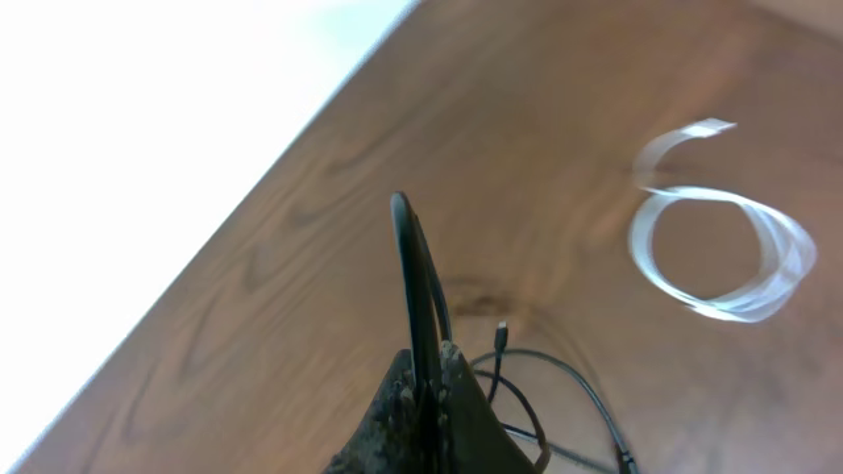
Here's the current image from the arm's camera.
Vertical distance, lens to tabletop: 0.418 m
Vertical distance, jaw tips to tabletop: 0.323 m
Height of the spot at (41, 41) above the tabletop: 0.255 m
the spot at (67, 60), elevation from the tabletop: 0.236 m
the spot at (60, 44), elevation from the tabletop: 0.245 m
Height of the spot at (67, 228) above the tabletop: 0.153 m
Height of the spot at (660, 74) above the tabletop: 0.000 m
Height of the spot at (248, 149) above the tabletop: 0.047 m
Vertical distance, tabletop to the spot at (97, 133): 0.187 m
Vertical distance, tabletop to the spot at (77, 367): 0.028 m
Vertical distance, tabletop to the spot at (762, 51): 0.000 m
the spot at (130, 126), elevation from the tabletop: 0.169 m
